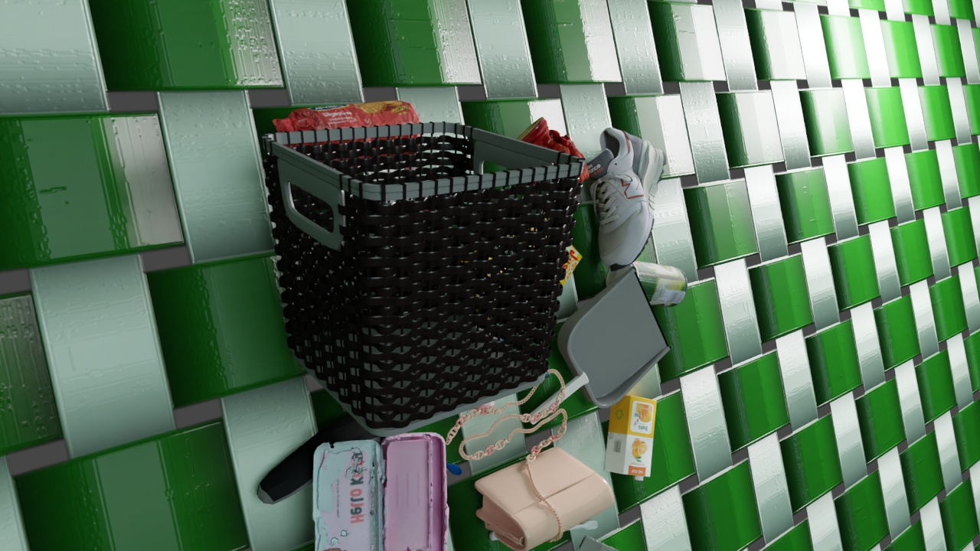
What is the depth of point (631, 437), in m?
1.05
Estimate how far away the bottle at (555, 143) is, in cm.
99.8
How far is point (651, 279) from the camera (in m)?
1.07
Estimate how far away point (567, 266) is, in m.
0.99
